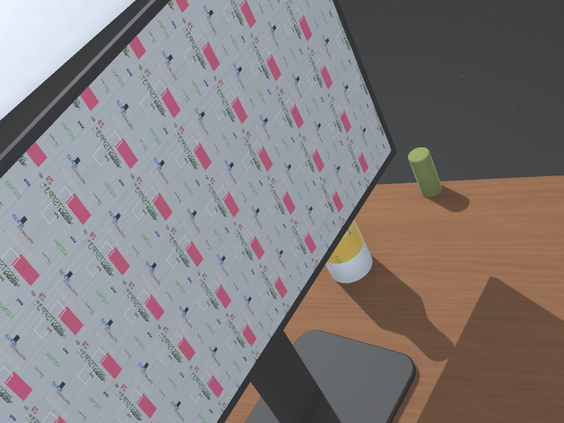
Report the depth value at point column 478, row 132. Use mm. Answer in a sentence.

From the viewpoint of this photo, point column 478, row 132 is 2201mm away.

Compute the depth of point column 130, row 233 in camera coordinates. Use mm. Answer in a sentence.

The camera's distance to point column 130, row 233 comes out to 684mm.

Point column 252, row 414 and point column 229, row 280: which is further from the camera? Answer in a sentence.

Of point column 252, row 414 and point column 229, row 280, the more remote from the camera is point column 252, row 414.

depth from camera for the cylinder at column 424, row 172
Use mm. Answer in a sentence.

The distance from the camera to the cylinder at column 424, row 172 is 1114mm.

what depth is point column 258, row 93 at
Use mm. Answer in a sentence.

Seen from the camera, point column 258, row 93 lies at a depth of 786mm.

